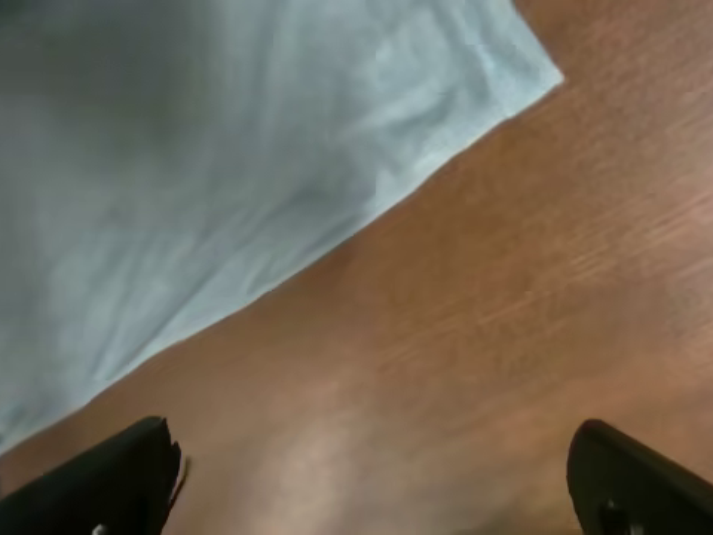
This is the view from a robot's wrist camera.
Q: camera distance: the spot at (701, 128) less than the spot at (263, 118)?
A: yes
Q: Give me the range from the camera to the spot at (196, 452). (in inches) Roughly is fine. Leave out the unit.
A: 11
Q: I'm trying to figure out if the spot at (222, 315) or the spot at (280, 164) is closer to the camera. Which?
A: spot at (280, 164)
